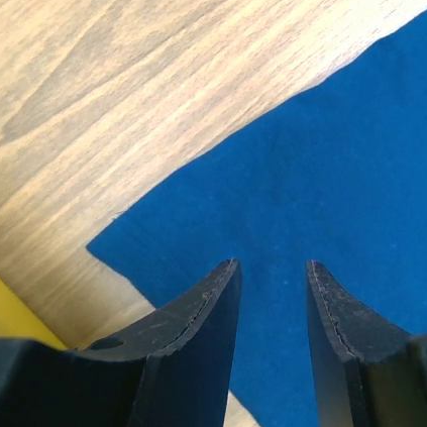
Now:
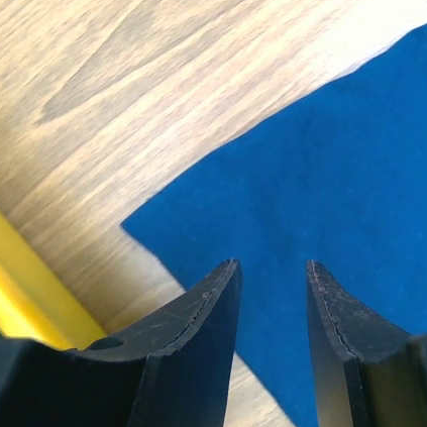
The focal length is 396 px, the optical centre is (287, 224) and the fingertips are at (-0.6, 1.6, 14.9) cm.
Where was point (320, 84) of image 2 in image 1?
[287, 96]
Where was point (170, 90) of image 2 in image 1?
[133, 107]
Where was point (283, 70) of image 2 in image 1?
[248, 83]
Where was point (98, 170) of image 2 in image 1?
[62, 191]
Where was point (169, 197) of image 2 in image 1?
[136, 216]
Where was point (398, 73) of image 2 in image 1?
[366, 82]
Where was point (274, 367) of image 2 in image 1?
[251, 384]
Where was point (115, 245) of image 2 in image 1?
[82, 267]
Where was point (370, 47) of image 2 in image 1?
[336, 59]
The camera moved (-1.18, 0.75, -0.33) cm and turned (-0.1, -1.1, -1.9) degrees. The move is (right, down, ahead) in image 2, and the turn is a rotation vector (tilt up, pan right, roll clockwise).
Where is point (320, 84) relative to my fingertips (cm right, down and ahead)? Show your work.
Match in image 1: (287, 96)
Lens distortion: small
Without the rotation = (287, 96) rotated by (0.1, 1.1, 1.9) degrees = (299, 95)
Shift in x = 299 − 320 = -21 px
Pixels from centre = 299 − 287 = 12 px
Depth = (focal length × move right − pixels from centre × move ahead) / shift = (396 × (-1.18) − 12 × (-0.33)) / (-21) = (-467.28 − (-3.96)) / (-21) = -463.32 / (-21) = 22.1 cm
Right of the camera = (x − centre x) × depth / focal length = (320 − 287) × 22.1 / 396 = 1.8 cm
Down from the camera = (y − centre y) × depth / focal length = (84 − 224) × 22.1 / 396 = -7.8 cm
From the fingertips = (right, down, depth) − fingertips = (1.8, -7.8, 22.1) − (-0.6, 1.6, 14.9) = (2.4, -9.4, 7.2) cm
Between the fingers? no
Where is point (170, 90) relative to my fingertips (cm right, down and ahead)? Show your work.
Match in image 1: (133, 107)
Lens distortion: small
Without the rotation = (133, 107) rotated by (0.1, 1.1, 1.9) degrees = (146, 102)
Shift in x = 146 − 170 = -24 px
Pixels from centre = 146 − 287 = -141 px
Depth = (focal length × move right − pixels from centre × move ahead) / shift = (396 × (-1.18) − (-141) × (-0.33)) / (-24) = (-467.28 − 46.53) / (-24) = -513.81 / (-24) = 21.4 cm
Right of the camera = (x − centre x) × depth / focal length = (170 − 287) × 21.4 / 396 = -6.3 cm
Down from the camera = (y − centre y) × depth / focal length = (90 − 224) × 21.4 / 396 = -7.2 cm
From the fingertips = (right, down, depth) − fingertips = (-6.3, -7.2, 21.4) − (-0.6, 1.6, 14.9) = (-5.7, -8.8, 6.5) cm
Between the fingers? no
